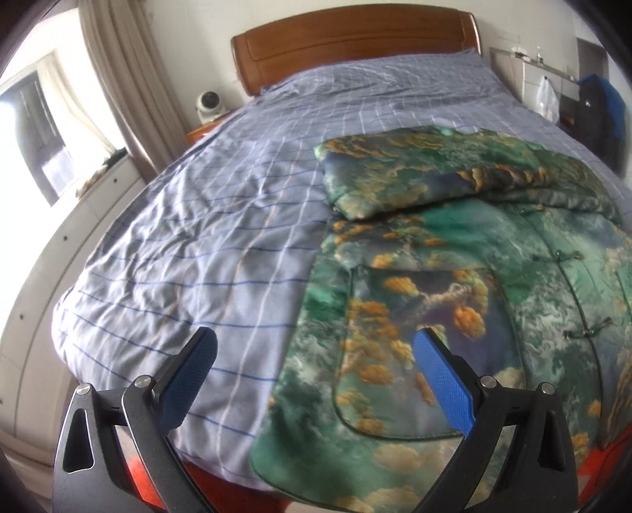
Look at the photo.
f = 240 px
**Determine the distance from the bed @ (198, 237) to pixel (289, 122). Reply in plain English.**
In the real scene, the bed @ (198, 237) and pixel (289, 122) are separated by 55.4 centimetres, point to point.

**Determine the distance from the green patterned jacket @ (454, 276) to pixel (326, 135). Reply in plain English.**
In the real scene, the green patterned jacket @ (454, 276) and pixel (326, 135) are separated by 49.0 centimetres, point to point.

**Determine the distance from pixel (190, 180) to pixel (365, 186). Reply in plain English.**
In the real scene, pixel (190, 180) and pixel (365, 186) are separated by 46.8 centimetres, point to point.

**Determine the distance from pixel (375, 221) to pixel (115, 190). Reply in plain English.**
In the real scene, pixel (375, 221) and pixel (115, 190) are separated by 206.8 centimetres, point to point.

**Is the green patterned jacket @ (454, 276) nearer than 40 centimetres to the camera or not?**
Yes.

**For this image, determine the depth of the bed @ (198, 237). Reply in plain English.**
The depth of the bed @ (198, 237) is 36.7 centimetres.

